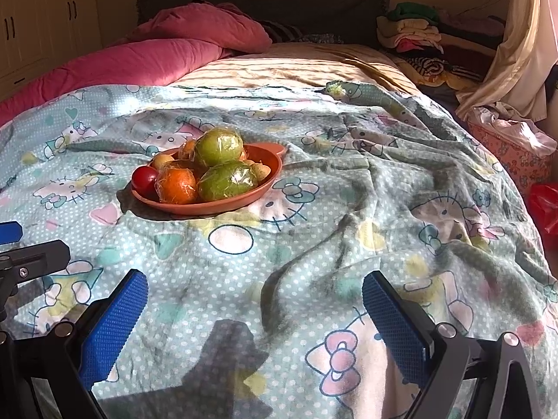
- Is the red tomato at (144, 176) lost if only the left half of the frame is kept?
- No.
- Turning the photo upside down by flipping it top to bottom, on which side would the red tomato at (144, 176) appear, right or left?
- Left.
